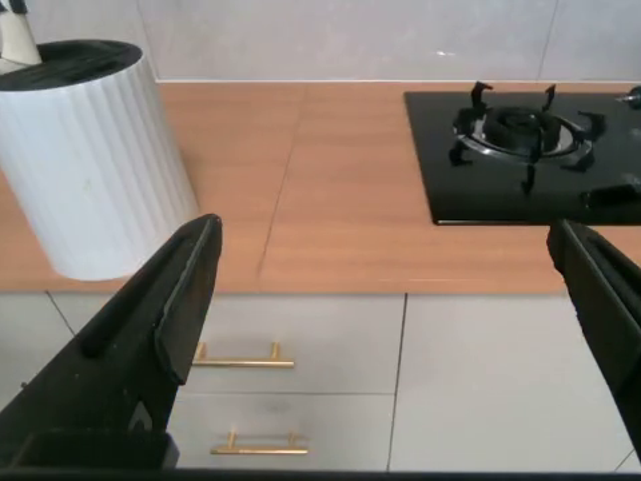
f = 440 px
depth from camera for the surface at <54, 23>
Answer in a sentence.
The z-distance from the camera to the surface at <54, 23> is 88.6 centimeters.

Please give distance of the surface at <243, 20> from the surface at <355, 290>. Answer in a sentence.
The Euclidean distance from the surface at <243, 20> to the surface at <355, 290> measures 65.1 centimeters.

I need the depth offset of the surface at <243, 20> relative to the surface at <273, 425>, please. Answer in a sentence.
The distance from the camera to the surface at <243, 20> exceeds that to the surface at <273, 425> by 17.6 centimeters.

Seen from the camera, which is farther off, the surface at <525, 413> or the surface at <355, 290>? Answer in a sentence.
When the surface at <525, 413> and the surface at <355, 290> are compared by camera distance, the farther is the surface at <525, 413>.

Is the gap between the camera and the surface at <168, 179> smaller than 100 centimeters?
Yes

Estimate depth: the surface at <211, 414>. Answer in a sentence.
In this image, the depth of the surface at <211, 414> is roughly 65.8 centimeters.

The surface at <273, 425> is how far from the surface at <54, 23>? Answer in a sentence.
Measured point to point, the surface at <54, 23> and the surface at <273, 425> are 86.2 centimeters apart.

